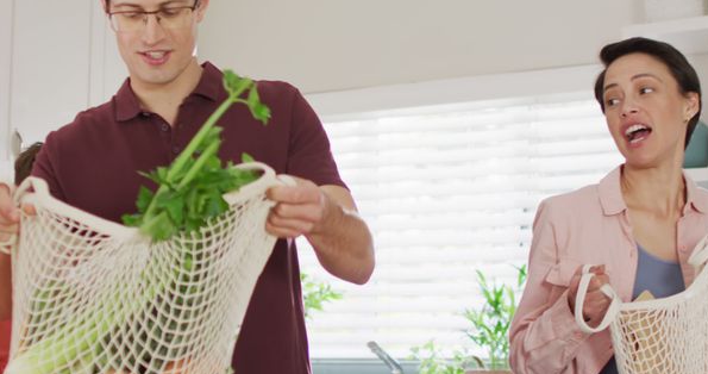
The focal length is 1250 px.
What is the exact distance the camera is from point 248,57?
16.3 feet

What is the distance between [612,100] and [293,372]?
0.91 metres

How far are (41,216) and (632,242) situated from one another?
125 cm

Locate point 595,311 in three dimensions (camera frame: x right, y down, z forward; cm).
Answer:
(35, 18, 184)

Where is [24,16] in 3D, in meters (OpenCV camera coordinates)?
(-1.11, -0.58, 4.18)

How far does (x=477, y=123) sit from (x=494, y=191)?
0.86 feet

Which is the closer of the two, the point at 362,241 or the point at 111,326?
the point at 111,326

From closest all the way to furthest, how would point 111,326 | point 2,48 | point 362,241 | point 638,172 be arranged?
point 111,326, point 362,241, point 638,172, point 2,48

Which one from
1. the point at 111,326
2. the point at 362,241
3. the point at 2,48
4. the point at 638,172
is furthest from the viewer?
the point at 2,48

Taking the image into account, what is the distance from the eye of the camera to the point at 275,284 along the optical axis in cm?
168

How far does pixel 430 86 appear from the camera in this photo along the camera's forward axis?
4549 millimetres

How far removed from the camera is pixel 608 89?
227 cm

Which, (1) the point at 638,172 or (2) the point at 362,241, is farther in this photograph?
(1) the point at 638,172

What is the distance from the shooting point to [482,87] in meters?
4.45

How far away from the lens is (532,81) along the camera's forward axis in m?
4.37

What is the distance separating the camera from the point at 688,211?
2.15 m

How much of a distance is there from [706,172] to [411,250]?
4.24 ft

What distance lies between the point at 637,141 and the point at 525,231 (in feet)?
7.52

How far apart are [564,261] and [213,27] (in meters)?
3.18

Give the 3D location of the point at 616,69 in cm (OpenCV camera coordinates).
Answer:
(47, -21, 227)

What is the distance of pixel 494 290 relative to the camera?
4365 millimetres

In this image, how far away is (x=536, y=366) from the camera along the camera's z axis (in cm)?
206

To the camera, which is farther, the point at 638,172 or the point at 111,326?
the point at 638,172
